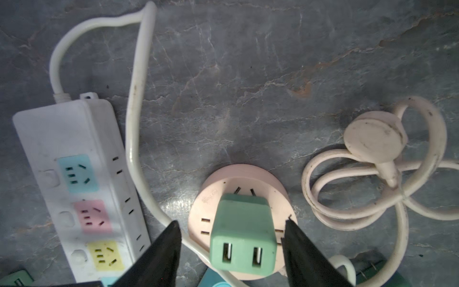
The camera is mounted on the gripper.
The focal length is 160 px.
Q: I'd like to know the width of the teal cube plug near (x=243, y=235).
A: about 0.039 m
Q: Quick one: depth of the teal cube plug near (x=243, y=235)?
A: about 0.096 m
